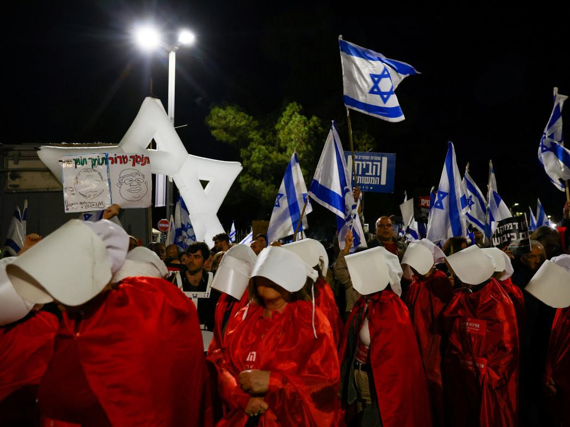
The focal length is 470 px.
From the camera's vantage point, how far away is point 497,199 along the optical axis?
37.6 ft

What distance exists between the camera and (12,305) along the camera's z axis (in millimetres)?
3063

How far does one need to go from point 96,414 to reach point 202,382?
624 mm

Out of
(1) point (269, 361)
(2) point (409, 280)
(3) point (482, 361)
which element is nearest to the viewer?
(1) point (269, 361)

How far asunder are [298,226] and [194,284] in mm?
1526

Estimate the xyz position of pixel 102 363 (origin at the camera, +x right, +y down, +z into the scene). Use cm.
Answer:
(-91, 74, 231)

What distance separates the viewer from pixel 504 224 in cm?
733

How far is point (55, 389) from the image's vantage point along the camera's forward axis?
2.32 metres

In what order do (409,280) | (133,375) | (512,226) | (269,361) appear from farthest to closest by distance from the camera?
(512,226), (409,280), (269,361), (133,375)

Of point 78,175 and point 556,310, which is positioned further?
point 78,175

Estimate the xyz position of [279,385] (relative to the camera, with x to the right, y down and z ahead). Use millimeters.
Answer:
(-33, 1033, 2803)

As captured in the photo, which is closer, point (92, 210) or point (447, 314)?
point (447, 314)

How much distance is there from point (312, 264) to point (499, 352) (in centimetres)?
200

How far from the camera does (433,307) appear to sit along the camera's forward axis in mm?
5196

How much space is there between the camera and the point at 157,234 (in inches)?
766

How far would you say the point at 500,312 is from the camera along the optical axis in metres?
4.38

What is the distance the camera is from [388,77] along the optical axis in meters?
7.40

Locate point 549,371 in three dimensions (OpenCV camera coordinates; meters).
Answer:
(2.44, 1.46, 4.31)

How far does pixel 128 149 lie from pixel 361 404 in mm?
4904

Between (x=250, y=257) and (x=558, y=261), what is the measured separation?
2.87m

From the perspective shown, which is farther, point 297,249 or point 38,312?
point 297,249

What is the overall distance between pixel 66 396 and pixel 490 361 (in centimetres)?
364

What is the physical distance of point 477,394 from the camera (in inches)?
172
